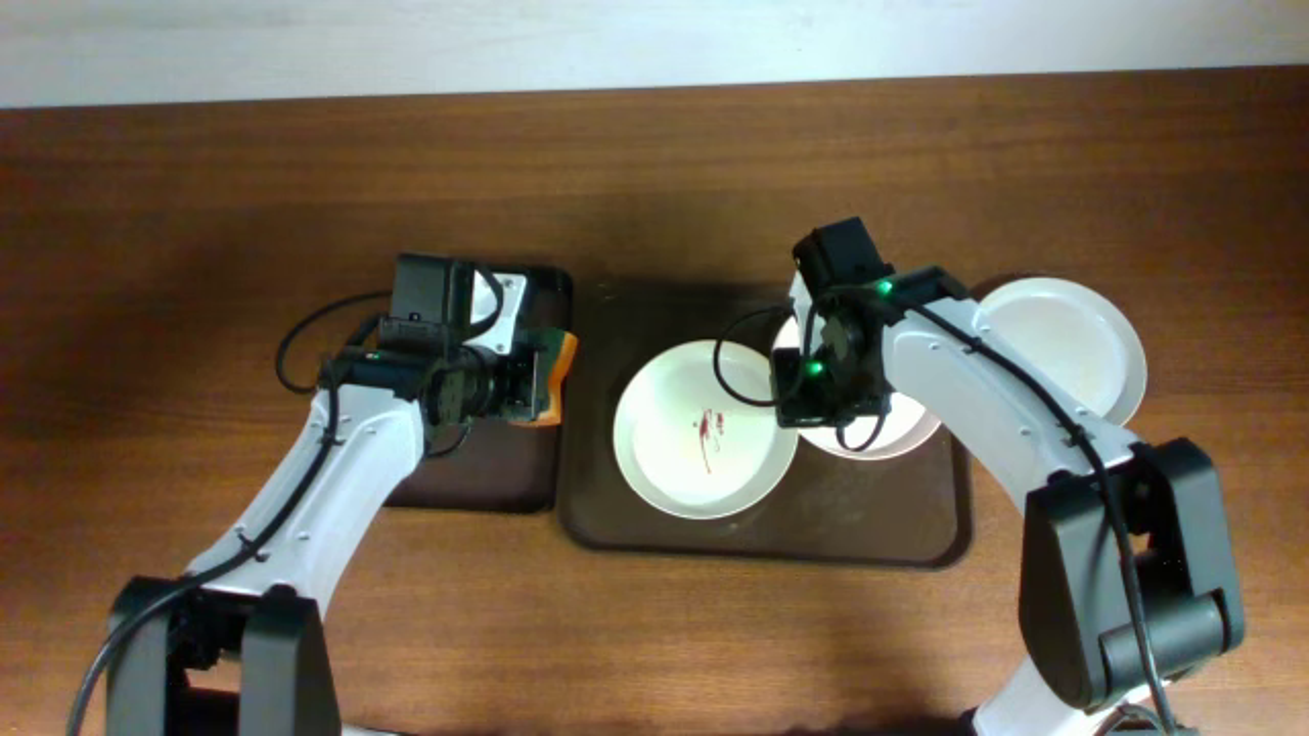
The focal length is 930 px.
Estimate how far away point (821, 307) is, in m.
0.740
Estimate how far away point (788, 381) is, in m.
0.800
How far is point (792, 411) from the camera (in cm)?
79.1
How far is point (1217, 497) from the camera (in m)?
0.464
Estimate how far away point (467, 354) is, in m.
0.739
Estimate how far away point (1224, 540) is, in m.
0.468
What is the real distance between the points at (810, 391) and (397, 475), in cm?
36.2
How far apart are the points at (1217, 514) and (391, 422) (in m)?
0.457
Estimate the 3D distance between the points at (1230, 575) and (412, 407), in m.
0.466
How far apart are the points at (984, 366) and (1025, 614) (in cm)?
14.4
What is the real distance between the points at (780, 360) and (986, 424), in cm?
28.2
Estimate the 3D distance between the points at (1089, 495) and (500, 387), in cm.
46.4
